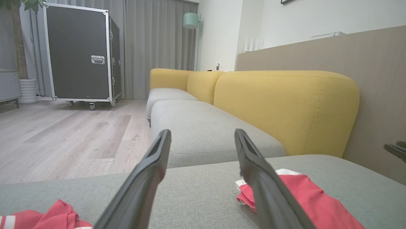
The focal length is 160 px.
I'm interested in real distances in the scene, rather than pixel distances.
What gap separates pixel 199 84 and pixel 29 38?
309.2cm

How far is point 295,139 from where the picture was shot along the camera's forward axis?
749 millimetres

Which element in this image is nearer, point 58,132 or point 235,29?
point 58,132

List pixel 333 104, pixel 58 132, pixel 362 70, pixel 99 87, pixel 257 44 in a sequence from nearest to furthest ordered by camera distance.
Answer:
pixel 333 104, pixel 362 70, pixel 58 132, pixel 257 44, pixel 99 87

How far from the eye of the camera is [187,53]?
3537mm

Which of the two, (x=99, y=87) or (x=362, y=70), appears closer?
(x=362, y=70)

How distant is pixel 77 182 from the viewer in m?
0.329

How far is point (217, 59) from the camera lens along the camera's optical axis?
242.3cm

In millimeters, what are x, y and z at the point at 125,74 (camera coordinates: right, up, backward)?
(-1532, 783, -3234)

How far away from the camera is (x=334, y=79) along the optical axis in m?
0.694

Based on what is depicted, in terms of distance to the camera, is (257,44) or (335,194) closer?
(335,194)

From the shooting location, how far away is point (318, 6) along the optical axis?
4.110ft

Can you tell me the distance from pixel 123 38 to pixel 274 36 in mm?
2721

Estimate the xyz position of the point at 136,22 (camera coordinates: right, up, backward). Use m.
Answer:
(-1.265, 1.747, -3.113)

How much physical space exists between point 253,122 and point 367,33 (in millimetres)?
702

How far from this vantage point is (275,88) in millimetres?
888

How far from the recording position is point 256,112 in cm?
102.5

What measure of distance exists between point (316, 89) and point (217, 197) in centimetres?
65.4

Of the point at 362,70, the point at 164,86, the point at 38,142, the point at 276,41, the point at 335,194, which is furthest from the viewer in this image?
the point at 164,86

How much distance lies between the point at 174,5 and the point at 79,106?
2.558 metres

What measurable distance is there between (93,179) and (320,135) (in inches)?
33.24

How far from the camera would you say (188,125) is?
0.792 m

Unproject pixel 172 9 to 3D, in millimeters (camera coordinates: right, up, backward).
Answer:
(-608, 2090, -3274)
